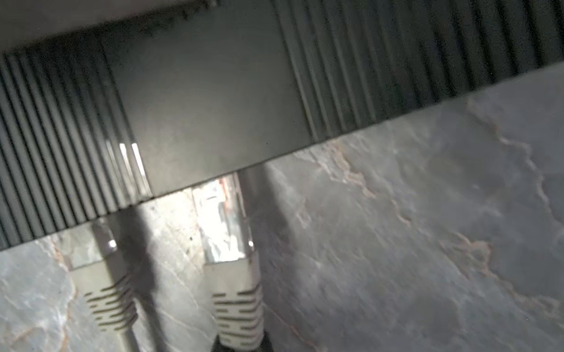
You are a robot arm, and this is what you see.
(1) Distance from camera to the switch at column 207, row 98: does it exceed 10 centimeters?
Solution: Nope.
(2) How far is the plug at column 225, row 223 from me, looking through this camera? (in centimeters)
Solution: I'd estimate 7.6 centimeters.
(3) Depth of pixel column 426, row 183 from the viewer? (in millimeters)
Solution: 95 millimeters.
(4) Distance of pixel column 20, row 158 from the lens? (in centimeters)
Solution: Close to 6.7 centimeters.
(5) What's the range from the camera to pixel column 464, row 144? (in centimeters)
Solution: Close to 9.3 centimeters.
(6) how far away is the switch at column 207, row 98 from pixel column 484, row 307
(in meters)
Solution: Best guess: 0.095 meters.
